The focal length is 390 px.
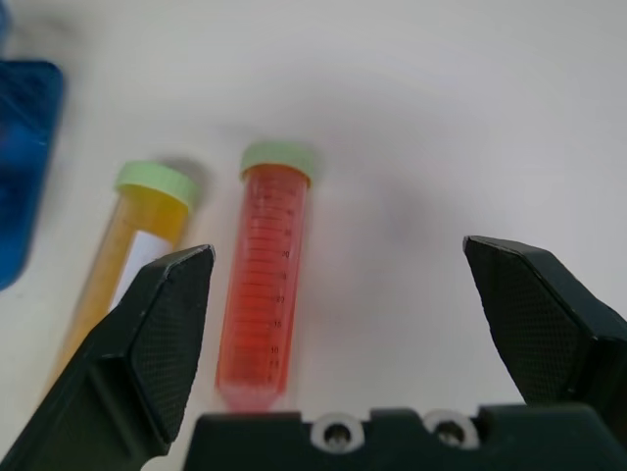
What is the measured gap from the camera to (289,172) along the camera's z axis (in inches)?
6.49

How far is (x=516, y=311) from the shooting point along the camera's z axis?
0.080m

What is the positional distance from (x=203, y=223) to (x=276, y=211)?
4.3cm

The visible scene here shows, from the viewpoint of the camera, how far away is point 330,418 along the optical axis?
0.058m

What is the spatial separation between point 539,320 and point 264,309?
0.098 meters

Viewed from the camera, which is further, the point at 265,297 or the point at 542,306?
the point at 265,297

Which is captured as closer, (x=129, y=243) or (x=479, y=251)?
(x=479, y=251)

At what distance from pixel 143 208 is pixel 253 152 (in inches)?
2.06

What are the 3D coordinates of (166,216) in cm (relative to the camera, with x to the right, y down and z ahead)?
(-6.0, -0.7, 15.7)

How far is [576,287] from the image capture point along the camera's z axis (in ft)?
0.223

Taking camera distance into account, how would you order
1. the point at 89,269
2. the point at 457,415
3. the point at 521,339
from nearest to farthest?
the point at 457,415 → the point at 521,339 → the point at 89,269

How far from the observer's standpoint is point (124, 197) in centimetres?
15.7

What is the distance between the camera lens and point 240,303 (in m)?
0.149

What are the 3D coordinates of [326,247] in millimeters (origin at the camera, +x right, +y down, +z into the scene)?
(6, 6, 177)

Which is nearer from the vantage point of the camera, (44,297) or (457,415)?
(457,415)

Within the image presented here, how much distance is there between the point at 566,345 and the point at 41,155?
215 millimetres

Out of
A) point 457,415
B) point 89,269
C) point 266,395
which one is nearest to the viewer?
point 457,415

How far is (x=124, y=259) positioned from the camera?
0.148m

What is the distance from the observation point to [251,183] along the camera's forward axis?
16.5 centimetres

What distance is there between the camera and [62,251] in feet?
0.573

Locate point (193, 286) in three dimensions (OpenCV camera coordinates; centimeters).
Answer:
(-2.7, 1.2, 8.8)

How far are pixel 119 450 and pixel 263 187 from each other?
11.4cm

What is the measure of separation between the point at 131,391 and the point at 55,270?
141 millimetres
